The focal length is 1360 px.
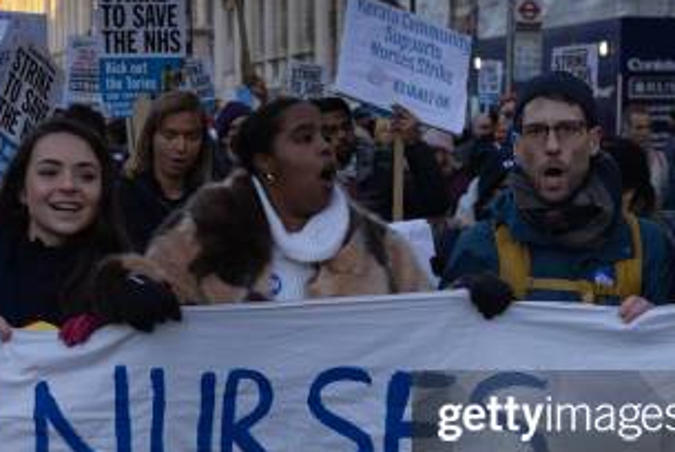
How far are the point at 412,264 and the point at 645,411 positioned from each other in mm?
750

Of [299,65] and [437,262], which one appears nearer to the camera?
[437,262]

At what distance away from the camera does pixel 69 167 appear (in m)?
3.53

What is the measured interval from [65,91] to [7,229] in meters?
8.23

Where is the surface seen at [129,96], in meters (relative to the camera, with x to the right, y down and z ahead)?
(-1.34, -0.83, 8.78)

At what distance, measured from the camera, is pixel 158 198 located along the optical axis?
18.7ft

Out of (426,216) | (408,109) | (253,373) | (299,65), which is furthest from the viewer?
(299,65)

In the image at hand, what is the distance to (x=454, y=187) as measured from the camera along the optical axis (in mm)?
9862

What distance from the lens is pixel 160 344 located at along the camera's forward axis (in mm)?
3245

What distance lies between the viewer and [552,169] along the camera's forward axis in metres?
3.54

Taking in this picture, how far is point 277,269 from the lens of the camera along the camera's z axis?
363 cm

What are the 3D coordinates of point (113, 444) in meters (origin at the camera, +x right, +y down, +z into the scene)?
(-0.53, 0.52, 3.22)

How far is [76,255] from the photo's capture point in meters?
3.54

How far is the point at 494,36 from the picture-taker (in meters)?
27.9

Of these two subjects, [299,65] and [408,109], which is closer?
[408,109]

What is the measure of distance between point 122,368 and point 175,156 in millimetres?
2604

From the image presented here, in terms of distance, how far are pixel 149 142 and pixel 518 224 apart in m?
2.60

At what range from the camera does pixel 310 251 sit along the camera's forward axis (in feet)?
11.8

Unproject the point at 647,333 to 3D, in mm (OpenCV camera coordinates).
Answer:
(754, 262, 3339)

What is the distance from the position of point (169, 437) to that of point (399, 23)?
3179mm

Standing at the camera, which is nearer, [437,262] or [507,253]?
[507,253]

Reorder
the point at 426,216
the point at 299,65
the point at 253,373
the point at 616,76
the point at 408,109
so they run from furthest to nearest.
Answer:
the point at 616,76 > the point at 299,65 > the point at 426,216 > the point at 408,109 > the point at 253,373

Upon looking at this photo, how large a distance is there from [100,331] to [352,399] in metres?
0.63
